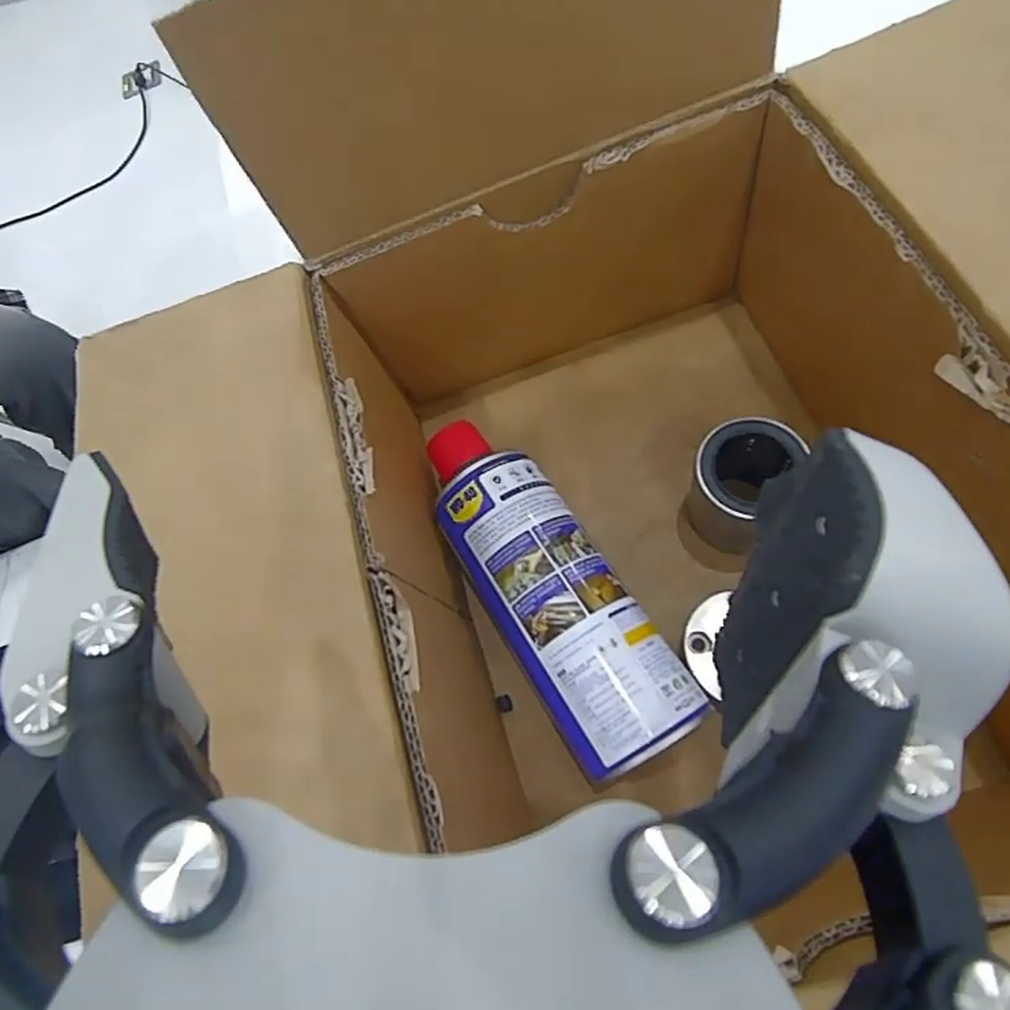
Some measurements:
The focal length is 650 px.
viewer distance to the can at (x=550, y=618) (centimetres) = 30
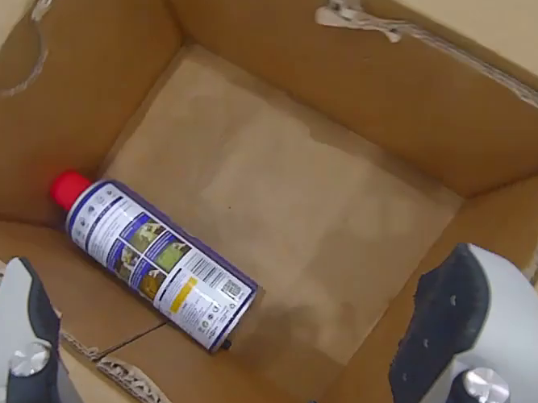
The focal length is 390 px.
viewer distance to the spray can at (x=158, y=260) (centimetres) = 29
